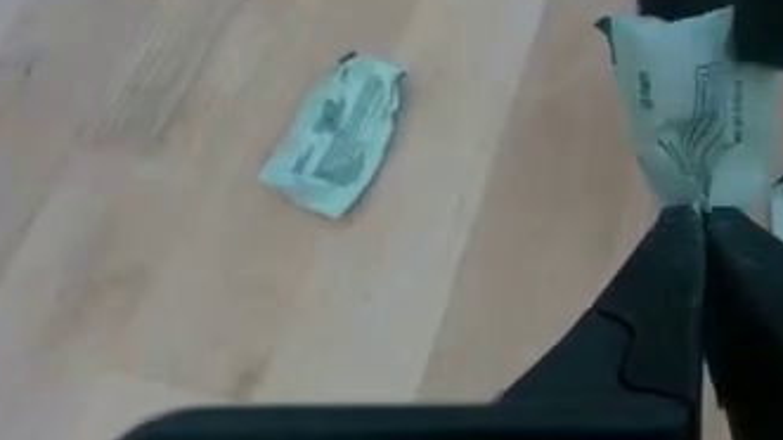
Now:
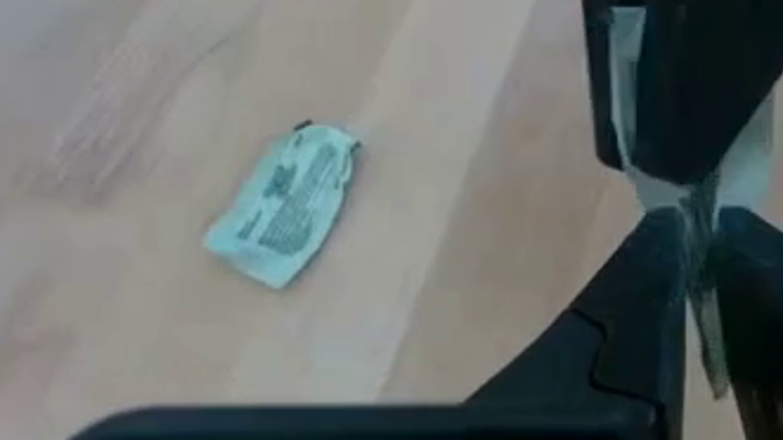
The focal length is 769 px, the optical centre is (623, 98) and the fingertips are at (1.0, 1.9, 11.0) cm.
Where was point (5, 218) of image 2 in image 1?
[73, 165]
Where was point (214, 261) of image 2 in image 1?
[271, 195]
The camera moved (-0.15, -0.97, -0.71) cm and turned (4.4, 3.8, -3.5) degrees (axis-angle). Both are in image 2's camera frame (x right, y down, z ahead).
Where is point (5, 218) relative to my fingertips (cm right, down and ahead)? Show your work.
Match in image 1: (73, 165)
Lens distortion: small, but the parallax is too slight for a reliable depth
Depth by eye ≈ 25.1 cm
Right of the camera ≈ -20.5 cm
Down from the camera ≈ 4.0 cm
Offset = (right, down, depth) − fingertips = (-20.5, 4.0, 25.1) − (1.0, 1.9, 11.0) = (-21.5, 2.1, 14.1) cm
Would the fingertips close on that exact spot? no
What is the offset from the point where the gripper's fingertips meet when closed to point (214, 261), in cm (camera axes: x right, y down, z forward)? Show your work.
Match in image 1: (271, 195)
Lens distortion: small
Corrected for the turn = (271, 195) rotated by (-4.4, -3.8, 3.5) degrees = (195, 236)
Disparity in y = 236 − 261 = -25 px
Pixels from centre = 236 − 98 = 138 px
Depth = (focal length × move down − pixels from centre × move ahead) ÷ disparity = (769 × (-0.97) − 138 × (-0.71)) ÷ (-25) = (-745.93 − (-97.98)) ÷ (-25) = -647.95 ÷ (-25) = 25.9 cm
Right of the camera ≈ -13.9 cm
Down from the camera ≈ 5.6 cm
Offset = (right, down, depth) − fingertips = (-13.9, 5.6, 25.9) − (1.0, 1.9, 11.0) = (-14.9, 3.7, 14.9) cm
Would the fingertips close on that exact spot? no
